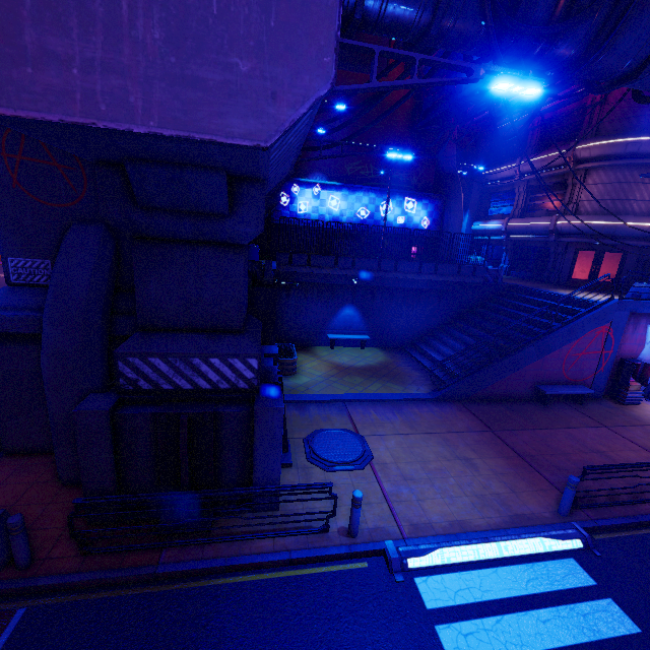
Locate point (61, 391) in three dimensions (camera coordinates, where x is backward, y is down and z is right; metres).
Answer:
(-7.22, 1.48, -5.85)

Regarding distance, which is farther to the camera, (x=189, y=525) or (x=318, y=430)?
(x=318, y=430)

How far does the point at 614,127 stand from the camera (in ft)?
66.4

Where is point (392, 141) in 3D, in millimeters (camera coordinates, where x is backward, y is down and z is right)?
(-23438, -13220, 4871)

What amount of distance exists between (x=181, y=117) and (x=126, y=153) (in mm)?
2036

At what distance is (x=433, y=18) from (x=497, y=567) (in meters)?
11.1

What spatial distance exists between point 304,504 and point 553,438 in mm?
9381

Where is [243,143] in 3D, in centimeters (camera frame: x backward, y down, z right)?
(-365, -204, -92)

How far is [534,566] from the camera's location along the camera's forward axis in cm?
696

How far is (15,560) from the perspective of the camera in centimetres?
581

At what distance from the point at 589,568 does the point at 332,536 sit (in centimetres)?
558

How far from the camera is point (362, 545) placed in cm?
689

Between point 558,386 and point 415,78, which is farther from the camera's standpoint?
point 558,386

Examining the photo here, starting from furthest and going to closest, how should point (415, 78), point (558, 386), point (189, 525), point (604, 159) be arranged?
point (604, 159) > point (558, 386) > point (189, 525) > point (415, 78)

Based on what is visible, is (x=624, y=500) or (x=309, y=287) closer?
(x=624, y=500)

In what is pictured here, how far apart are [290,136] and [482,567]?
8.96 m

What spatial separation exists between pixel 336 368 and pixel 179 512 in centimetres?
982

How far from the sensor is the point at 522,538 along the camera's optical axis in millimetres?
7375

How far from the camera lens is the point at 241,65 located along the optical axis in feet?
11.3

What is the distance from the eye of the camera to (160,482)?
695cm

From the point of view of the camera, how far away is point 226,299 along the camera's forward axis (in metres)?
6.97

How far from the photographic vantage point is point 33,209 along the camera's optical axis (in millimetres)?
7688

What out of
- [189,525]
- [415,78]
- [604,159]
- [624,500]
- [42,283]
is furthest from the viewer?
[604,159]
